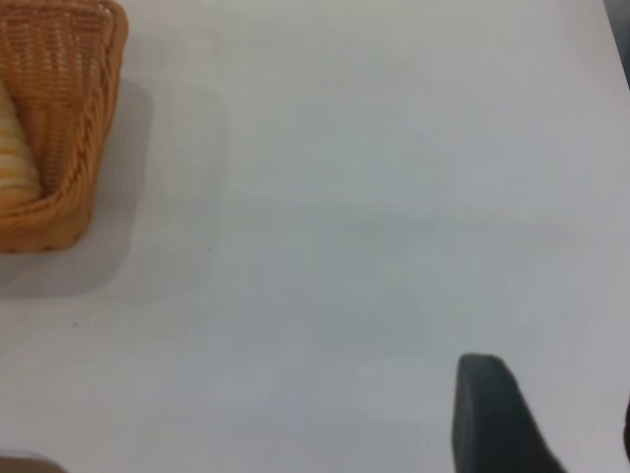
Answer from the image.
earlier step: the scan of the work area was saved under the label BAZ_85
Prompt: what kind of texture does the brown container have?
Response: it has a woven, wicker-like texture.

Prompt: depth of the spot at pixel (272, 223)
(in centimetres) Just the number.
Response: 49.0

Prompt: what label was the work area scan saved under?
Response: it was saved under the label BAZ_85.

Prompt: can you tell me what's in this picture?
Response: a mostly empty pale tabletop with part of a brown wicker basket holding a tan, bread-like item at the upper left, and a dark blurry gripper finger at the lower right.

Prompt: Tell me the distance from the viewpoint to the spot at pixel (523, 388). (in centimetres) Just the number.
Response: 43.8

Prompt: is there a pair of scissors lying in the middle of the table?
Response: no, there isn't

Prompt: Is it the spot at pixel (357, 69) or the bread near (2, 139) that's farther from the camera?
Response: spot at pixel (357, 69)

Prompt: How far back from the lens is the basket near (77, 139)? (in centimetres) Just the number.
Response: 40.0

